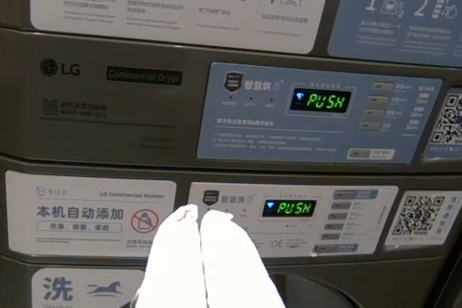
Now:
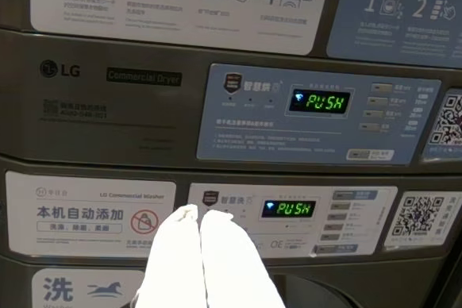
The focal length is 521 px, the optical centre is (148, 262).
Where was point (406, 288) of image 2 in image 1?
[407, 288]
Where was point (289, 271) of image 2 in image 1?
[289, 271]
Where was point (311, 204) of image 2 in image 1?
[312, 203]
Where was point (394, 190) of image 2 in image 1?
[394, 189]
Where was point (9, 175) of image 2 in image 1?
[9, 175]
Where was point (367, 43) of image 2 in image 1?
[368, 42]
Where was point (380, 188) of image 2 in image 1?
[381, 187]
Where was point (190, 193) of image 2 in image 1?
[190, 192]
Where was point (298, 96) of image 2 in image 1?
[299, 95]
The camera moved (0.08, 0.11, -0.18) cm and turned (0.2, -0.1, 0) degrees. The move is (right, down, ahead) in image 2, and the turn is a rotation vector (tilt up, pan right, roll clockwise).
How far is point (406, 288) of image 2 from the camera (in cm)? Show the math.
Match in image 1: (407, 288)
Lens distortion: small
With the camera's turn undone = (407, 288) rotated by (-0.2, 0.1, 0) degrees = (408, 290)
Parallax in x = 408 - 406 = 2 px, too small to triangulate
Depth: about 78.7 cm
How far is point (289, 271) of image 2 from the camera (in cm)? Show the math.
Match in image 1: (289, 271)
Lens distortion: small
With the camera's turn undone = (289, 271) rotated by (-0.2, 0.1, 0) degrees = (290, 273)
Parallax in y = 273 - 271 = 2 px, too small to triangulate
Depth: about 70.6 cm
